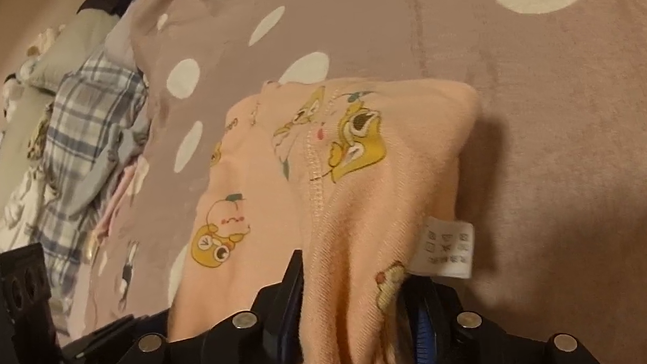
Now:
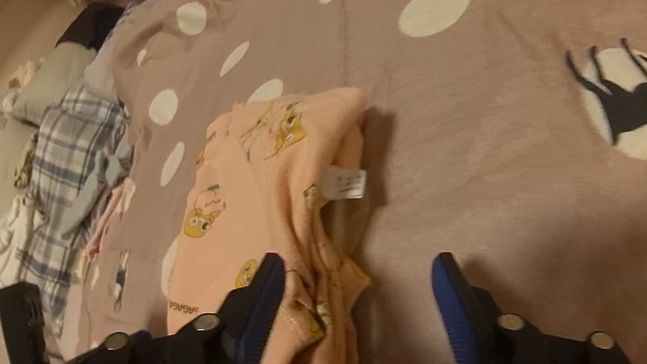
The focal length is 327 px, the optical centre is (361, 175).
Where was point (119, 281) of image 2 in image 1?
[125, 277]
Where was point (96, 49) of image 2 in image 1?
[118, 15]
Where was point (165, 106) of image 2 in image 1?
[185, 78]
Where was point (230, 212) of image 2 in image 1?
[254, 246]
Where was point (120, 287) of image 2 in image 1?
[126, 284]
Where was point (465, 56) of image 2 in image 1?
[603, 53]
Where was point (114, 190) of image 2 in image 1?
[126, 169]
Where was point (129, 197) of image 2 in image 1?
[142, 179]
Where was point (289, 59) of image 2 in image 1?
[337, 28]
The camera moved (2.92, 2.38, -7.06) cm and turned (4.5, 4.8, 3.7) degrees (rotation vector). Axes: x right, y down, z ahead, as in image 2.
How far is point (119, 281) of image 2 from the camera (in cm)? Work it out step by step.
In image 1: (125, 277)
Lens distortion: too large to triangulate
Depth: about 36.8 cm
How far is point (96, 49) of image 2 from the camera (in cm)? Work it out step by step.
In image 1: (118, 15)
Lens distortion: too large to triangulate
Depth: about 92.5 cm
